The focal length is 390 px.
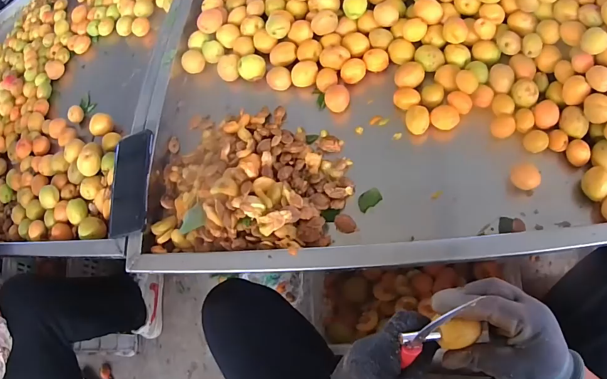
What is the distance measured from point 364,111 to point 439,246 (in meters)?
0.246

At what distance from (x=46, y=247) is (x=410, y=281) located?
0.635 meters

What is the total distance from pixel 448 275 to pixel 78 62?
36.93 inches

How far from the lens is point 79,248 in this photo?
1.807 feet

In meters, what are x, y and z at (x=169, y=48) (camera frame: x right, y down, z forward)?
(-0.247, -0.249, 0.633)

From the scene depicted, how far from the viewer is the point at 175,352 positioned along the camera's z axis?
2.970 feet

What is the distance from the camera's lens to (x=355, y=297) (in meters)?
0.666

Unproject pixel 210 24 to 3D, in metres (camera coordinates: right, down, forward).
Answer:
(-0.174, -0.292, 0.636)

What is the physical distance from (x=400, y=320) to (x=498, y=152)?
0.347 m

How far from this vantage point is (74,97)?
0.743 metres

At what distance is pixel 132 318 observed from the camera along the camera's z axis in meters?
0.835

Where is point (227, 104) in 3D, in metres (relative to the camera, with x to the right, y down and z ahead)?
(-0.131, -0.142, 0.631)

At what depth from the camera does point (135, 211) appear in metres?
0.531

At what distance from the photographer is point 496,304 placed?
25.0 cm

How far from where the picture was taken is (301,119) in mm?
592

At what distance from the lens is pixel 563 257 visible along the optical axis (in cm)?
75.9

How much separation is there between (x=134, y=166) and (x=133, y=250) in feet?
0.421
